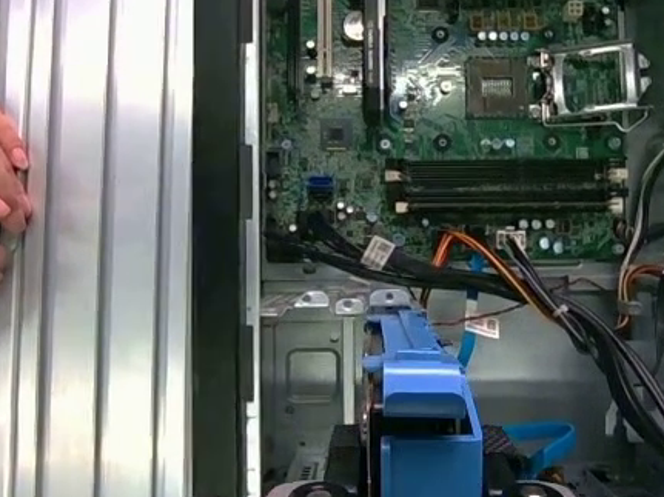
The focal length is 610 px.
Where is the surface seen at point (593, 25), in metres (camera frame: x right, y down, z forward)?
(0.183, -0.156, 0.407)

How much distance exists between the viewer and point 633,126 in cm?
38.5

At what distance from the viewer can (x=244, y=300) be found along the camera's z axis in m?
0.26

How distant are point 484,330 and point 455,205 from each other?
8.6 cm

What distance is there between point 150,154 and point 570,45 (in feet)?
1.00

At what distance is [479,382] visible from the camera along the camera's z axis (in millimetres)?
428

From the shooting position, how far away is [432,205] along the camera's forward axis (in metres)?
0.40

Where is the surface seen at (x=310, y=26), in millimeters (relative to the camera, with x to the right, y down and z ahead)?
(-15, -153, 415)

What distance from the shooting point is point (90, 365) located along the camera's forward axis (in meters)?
0.44

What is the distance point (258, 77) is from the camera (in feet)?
0.88

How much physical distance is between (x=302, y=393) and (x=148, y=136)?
0.21 metres

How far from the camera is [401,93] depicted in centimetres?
41.5

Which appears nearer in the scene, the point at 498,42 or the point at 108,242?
the point at 498,42

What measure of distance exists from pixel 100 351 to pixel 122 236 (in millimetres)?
82

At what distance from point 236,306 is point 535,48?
0.942 feet

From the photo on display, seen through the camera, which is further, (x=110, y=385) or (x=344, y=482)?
(x=110, y=385)

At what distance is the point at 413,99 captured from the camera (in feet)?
1.36

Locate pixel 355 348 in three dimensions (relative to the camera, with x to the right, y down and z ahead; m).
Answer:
(0.017, 0.069, 0.430)

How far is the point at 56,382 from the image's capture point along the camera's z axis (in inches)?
17.43

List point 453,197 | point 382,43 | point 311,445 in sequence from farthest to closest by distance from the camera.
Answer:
point 311,445 > point 453,197 > point 382,43

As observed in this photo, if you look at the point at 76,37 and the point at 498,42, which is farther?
the point at 76,37

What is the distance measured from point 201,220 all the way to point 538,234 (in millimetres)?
243

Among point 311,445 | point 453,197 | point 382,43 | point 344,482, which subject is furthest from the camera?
point 311,445
